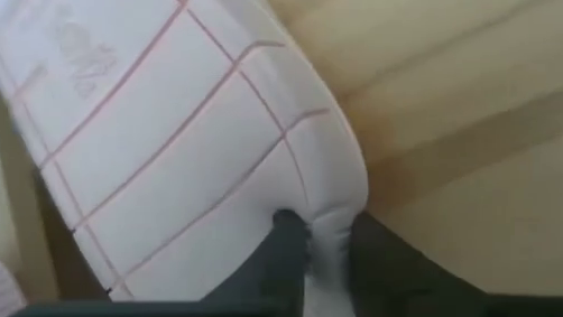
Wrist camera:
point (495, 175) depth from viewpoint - 11.4 centimetres
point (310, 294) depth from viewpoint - 10.4 centimetres
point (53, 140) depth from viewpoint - 14.8 centimetres
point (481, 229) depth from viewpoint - 11.6 centimetres
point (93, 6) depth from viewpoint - 13.1 centimetres
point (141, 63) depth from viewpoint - 12.4 centimetres
